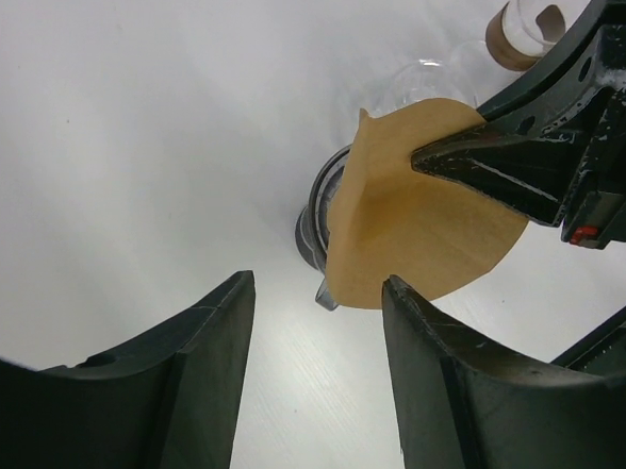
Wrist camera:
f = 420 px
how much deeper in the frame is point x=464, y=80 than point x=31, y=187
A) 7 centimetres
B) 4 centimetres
A) 7 centimetres
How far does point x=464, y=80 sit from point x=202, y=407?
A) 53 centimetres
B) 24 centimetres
A) 53 centimetres
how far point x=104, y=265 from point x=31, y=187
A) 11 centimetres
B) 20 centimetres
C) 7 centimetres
A) 11 centimetres
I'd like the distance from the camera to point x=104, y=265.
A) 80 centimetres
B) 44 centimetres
B) 44 centimetres
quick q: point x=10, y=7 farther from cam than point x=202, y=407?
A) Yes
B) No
A) Yes
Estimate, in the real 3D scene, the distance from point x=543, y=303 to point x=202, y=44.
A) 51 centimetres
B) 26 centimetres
A) 51 centimetres
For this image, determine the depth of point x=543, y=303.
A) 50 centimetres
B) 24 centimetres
A) 50 centimetres
